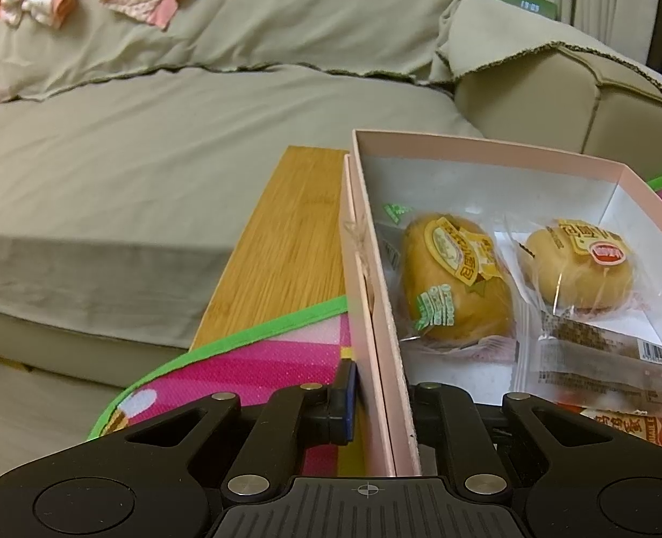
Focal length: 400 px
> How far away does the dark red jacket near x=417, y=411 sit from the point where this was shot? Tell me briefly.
I can't spot any dark red jacket.
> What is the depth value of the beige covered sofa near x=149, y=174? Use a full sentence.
In this image, the depth of the beige covered sofa near x=149, y=174 is roughly 45.6 cm.
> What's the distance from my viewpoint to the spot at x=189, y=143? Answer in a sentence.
The distance from the camera to the spot at x=189, y=143 comes out to 50.1 cm.
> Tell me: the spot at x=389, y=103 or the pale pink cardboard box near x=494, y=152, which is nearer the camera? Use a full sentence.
Comparing the spot at x=389, y=103 with the pale pink cardboard box near x=494, y=152, the nearer to the camera is the pale pink cardboard box near x=494, y=152.
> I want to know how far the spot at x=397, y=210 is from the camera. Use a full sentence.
From the look of it, the spot at x=397, y=210 is 21.5 cm from the camera.
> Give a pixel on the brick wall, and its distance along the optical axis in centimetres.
No brick wall in view, so I can't say.
